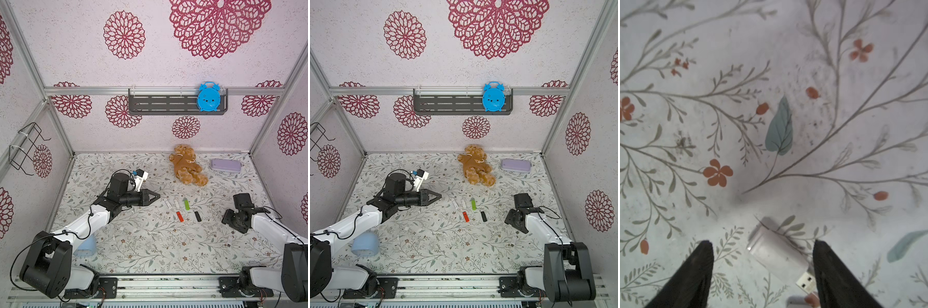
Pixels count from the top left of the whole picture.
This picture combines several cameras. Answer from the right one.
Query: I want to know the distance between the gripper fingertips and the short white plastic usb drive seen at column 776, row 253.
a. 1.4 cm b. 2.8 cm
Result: b.
